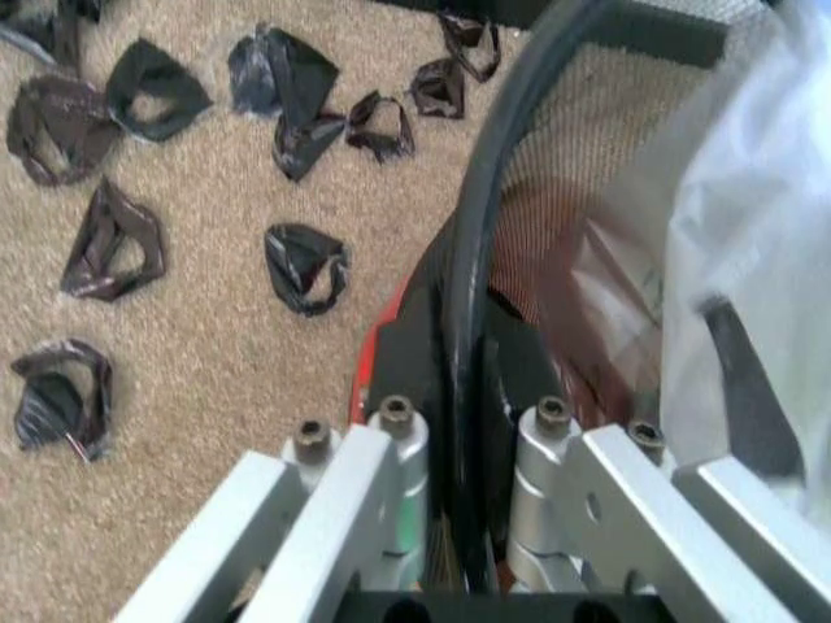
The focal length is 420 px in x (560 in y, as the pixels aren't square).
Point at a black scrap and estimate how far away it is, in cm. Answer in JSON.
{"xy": [299, 252], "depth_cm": 34.7}
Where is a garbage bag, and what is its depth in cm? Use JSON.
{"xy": [59, 107], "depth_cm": 30.3}
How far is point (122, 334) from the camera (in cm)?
29.1
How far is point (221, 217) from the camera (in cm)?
33.0
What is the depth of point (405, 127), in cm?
40.2
